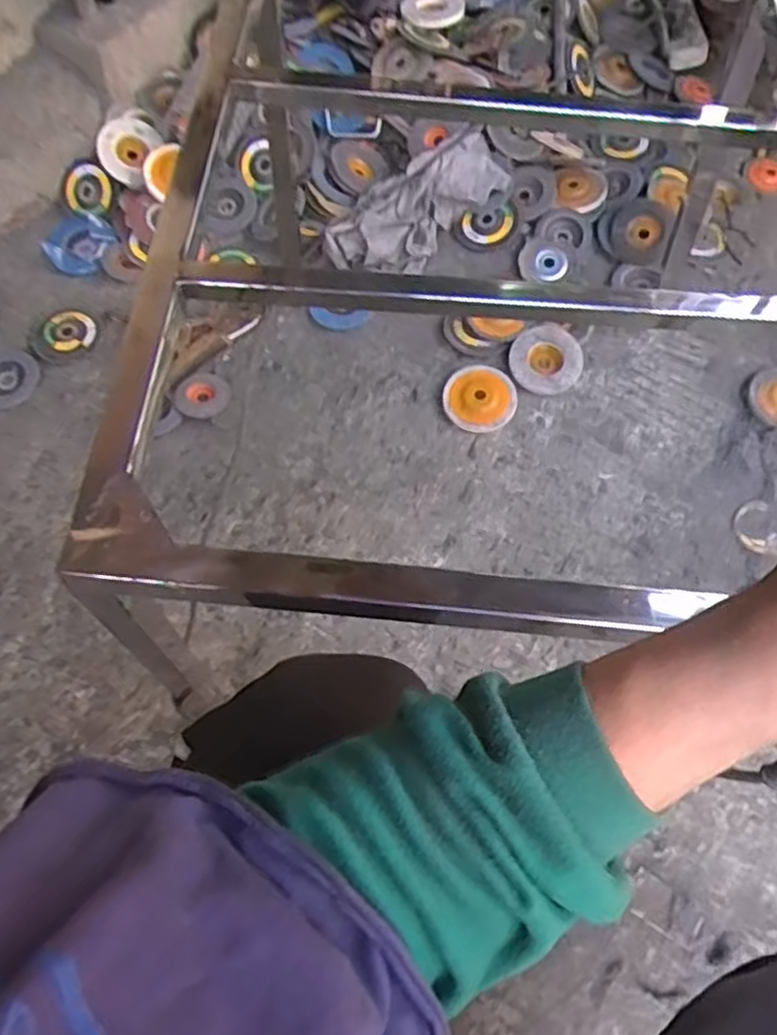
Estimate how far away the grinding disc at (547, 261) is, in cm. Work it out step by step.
Opposite edges: (516, 260), (570, 260)
Actual size ≈ 7.9 cm
Size in the image = 570 − 516 = 54 px
Focal length ≈ 730 px
Distance = focal length × actual size ÷ size in the image = 730 × 7.9 ÷ 54 = 106.8 cm
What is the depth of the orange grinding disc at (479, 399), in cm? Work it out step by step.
Opposite edges: (441, 399), (517, 399)
Actual size ≈ 10.2 cm
Size in the image = 517 − 441 = 76 px
Distance = focal length × actual size ÷ size in the image = 730 × 10.2 ÷ 76 = 98.0 cm
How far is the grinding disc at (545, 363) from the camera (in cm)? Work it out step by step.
Opposite edges: (507, 359), (583, 359)
Actual size ≈ 10.3 cm
Size in the image = 583 − 507 = 76 px
Distance = focal length × actual size ÷ size in the image = 730 × 10.3 ÷ 76 = 98.9 cm
